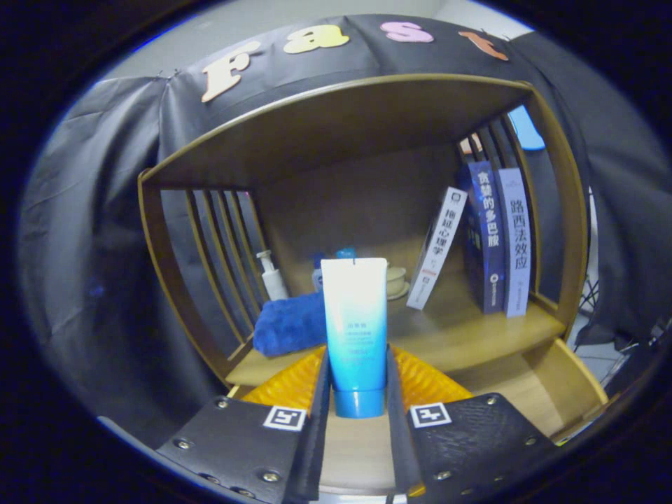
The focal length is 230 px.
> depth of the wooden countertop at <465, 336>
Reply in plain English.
274 mm, roughly.
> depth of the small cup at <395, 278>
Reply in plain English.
448 mm, roughly.
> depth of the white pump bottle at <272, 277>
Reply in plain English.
506 mm, roughly.
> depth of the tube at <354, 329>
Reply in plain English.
114 mm, roughly.
